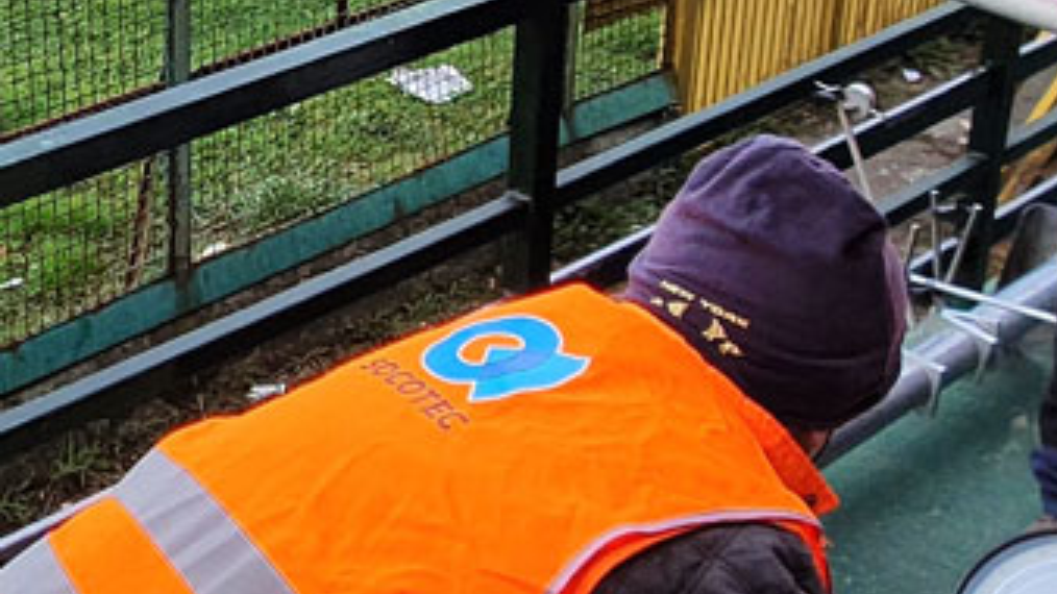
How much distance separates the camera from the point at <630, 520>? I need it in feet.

~7.2 ft

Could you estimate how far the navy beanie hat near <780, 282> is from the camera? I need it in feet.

~7.7 ft

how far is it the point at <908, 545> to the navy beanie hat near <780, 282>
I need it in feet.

~4.1 ft

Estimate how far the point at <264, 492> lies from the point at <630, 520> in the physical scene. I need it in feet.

~1.0 ft

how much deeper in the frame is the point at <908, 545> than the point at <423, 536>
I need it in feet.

~4.3 ft

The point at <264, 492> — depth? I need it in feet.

~7.4 ft

